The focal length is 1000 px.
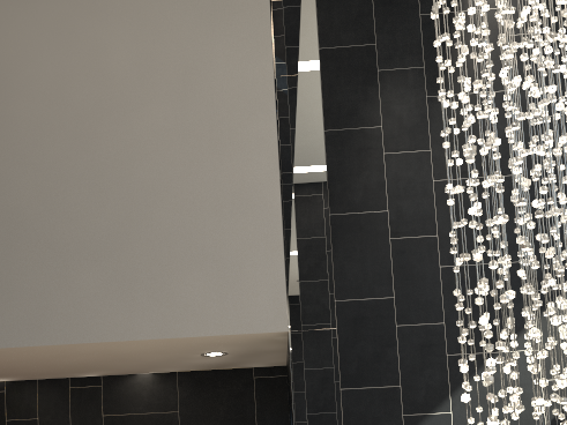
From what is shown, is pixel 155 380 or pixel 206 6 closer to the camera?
pixel 206 6

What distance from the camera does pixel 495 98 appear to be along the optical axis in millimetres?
6689

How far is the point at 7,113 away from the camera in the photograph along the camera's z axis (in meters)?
6.66

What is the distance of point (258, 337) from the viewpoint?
6.35m

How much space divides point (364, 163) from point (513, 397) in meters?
2.32

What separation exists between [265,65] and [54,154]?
4.87 ft

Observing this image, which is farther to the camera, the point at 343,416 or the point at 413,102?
the point at 413,102

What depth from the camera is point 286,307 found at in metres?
6.26

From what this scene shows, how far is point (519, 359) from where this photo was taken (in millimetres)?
6169

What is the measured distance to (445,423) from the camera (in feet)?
19.8

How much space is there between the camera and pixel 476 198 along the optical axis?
5.05 meters

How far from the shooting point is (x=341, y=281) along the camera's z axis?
20.7 feet

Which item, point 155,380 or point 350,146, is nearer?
point 350,146

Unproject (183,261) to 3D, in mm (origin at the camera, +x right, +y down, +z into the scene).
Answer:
(-637, 311, 6356)

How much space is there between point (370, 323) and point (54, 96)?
2.55 metres

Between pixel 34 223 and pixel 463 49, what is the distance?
9.31ft

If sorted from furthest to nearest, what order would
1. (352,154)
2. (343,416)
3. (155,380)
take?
(155,380), (352,154), (343,416)

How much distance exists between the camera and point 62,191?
256 inches

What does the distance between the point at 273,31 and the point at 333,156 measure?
3.07 feet

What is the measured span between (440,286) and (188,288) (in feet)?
5.15

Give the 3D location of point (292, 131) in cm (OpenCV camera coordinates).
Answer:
(5, -50, 663)

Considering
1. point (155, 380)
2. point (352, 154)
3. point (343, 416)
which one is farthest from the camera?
point (155, 380)

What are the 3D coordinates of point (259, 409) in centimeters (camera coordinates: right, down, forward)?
(-17, 146, 734)
